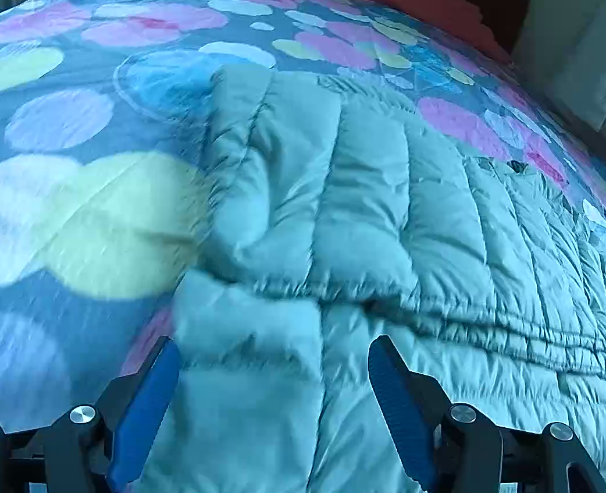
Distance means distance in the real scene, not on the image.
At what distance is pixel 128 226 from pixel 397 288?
133 mm

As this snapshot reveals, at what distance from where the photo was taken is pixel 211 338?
12.3cm

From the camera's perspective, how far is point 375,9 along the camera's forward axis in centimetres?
84.8

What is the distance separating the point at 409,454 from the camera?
0.074 meters

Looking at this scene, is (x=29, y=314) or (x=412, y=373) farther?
(x=29, y=314)

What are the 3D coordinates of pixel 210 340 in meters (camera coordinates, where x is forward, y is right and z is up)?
(0.123, -0.033, -0.034)

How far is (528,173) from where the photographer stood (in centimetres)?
35.8

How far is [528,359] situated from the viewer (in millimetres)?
174

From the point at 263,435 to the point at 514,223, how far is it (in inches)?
8.81

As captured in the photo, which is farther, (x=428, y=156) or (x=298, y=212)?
(x=428, y=156)

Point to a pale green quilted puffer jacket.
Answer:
(391,226)

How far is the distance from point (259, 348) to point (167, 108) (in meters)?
0.194

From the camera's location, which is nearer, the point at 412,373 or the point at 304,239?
the point at 412,373

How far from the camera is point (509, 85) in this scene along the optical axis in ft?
2.564

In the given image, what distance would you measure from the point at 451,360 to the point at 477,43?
129.9 centimetres

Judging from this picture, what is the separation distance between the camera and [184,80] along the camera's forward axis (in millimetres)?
267

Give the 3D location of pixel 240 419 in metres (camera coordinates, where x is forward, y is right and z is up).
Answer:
(0.108, -0.020, -0.057)

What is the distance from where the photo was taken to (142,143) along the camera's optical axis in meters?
0.205
